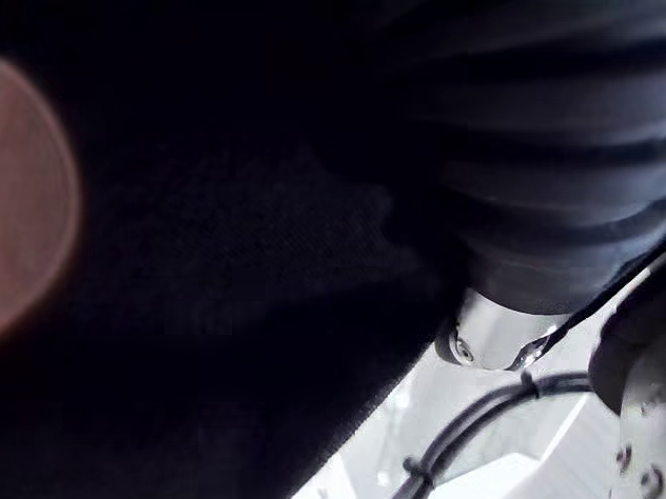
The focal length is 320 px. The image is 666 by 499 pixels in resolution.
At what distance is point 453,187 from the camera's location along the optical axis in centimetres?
6.7

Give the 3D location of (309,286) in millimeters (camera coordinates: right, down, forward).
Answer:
(-6, 9, 77)

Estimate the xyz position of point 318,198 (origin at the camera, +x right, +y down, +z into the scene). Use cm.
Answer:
(-0.3, -1.2, 7.4)

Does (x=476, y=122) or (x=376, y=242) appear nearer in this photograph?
(x=476, y=122)

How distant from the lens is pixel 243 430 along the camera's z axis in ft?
0.24

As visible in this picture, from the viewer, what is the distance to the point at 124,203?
65 mm

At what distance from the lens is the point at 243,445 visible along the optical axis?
0.07 m

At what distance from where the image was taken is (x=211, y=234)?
6.9 centimetres

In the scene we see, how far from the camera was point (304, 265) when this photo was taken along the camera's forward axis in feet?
0.25

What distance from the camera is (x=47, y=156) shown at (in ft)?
0.20

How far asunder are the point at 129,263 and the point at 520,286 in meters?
0.09

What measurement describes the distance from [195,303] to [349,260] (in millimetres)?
36

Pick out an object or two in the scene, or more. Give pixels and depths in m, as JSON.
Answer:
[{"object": "dark cover", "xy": [545, 155], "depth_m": 0.051}]

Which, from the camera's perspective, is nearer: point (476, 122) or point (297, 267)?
point (476, 122)

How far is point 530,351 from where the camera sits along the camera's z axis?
0.09m

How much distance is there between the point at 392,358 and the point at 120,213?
2.77 inches

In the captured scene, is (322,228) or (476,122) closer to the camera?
(476,122)
